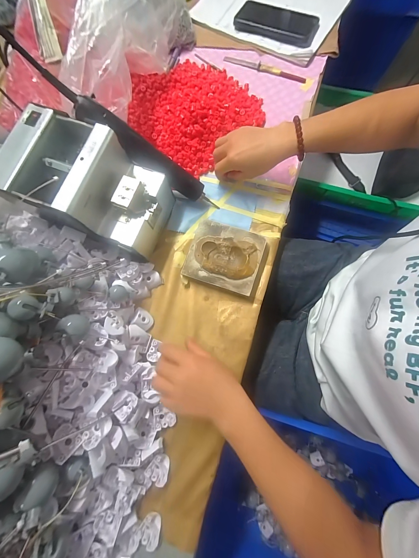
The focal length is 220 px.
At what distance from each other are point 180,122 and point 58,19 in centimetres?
33.9

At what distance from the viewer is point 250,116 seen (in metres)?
0.413

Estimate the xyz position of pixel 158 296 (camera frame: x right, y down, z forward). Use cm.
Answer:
(-8.6, 3.0, 37.3)

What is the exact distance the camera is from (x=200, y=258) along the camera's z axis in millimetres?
357

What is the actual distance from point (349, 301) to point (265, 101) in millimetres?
420

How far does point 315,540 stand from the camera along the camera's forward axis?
21.0cm

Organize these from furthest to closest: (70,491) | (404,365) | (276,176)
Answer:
1. (276,176)
2. (70,491)
3. (404,365)

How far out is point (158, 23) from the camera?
416mm

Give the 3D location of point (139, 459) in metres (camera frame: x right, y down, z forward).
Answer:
(-0.096, 0.247, 0.299)

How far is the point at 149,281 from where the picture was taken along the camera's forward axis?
363 mm

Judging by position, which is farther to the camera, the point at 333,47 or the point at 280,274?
the point at 333,47

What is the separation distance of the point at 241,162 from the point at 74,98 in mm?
242

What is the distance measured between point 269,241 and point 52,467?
1.348ft

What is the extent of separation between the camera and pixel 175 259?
0.377 m

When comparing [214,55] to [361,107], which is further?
[214,55]

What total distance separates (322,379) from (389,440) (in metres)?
0.139

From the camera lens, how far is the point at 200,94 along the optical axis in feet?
1.342

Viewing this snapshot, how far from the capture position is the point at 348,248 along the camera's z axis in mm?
428

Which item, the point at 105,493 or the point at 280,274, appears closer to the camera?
the point at 105,493

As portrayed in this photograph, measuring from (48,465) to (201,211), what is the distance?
0.395 m

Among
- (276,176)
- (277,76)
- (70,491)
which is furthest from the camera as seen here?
(277,76)

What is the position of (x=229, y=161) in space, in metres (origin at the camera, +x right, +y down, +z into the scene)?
(0.030, -0.178, 0.331)

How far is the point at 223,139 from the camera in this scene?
350mm
